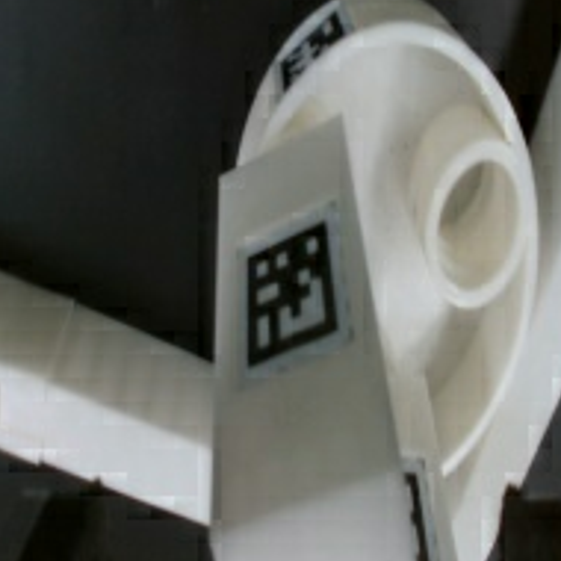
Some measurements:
Query: Could you tell me how far apart the point at (x=95, y=72) and the point at (x=527, y=237) really are (mm)? Answer in a sentence.
Result: The point at (x=527, y=237) lies at a distance from the point at (x=95, y=72) of about 144 mm.
Query: What depth does the camera see the point at (x=438, y=281) at (mm)? Answer in a sentence.
Result: The distance from the camera to the point at (x=438, y=281) is 152 mm.
Query: If I'm looking through this camera, how far away is the point at (x=462, y=447) (mm)? Answer in a sentence.
Result: From the viewpoint of this photo, the point at (x=462, y=447) is 170 mm away.
Query: Pick the nearer of the point at (x=302, y=538) and the point at (x=205, y=54). Answer in a sentence.
Result: In the depth comparison of the point at (x=302, y=538) and the point at (x=205, y=54), the closer one is the point at (x=302, y=538).
Query: The point at (x=95, y=72) — depth (mm)? Answer in a sentence.
Result: The range from the camera to the point at (x=95, y=72) is 157 mm.
